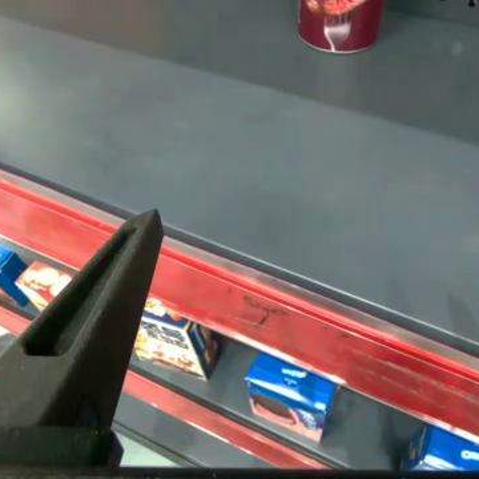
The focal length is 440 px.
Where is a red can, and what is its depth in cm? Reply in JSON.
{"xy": [338, 21], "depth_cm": 33.7}
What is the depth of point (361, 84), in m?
0.33
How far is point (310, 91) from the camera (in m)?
0.32
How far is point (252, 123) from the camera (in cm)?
30.2
